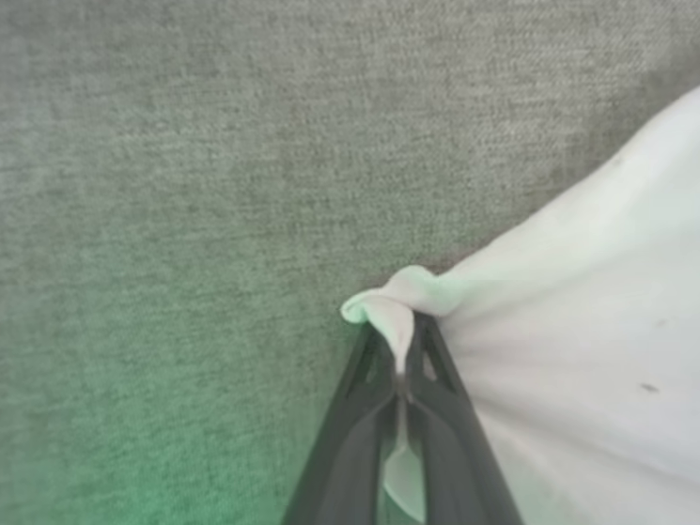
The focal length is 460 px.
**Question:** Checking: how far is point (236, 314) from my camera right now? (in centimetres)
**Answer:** 8.9 cm

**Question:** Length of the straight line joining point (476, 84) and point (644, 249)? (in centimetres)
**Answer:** 4.9 cm

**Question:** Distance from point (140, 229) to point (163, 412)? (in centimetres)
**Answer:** 3.5 cm

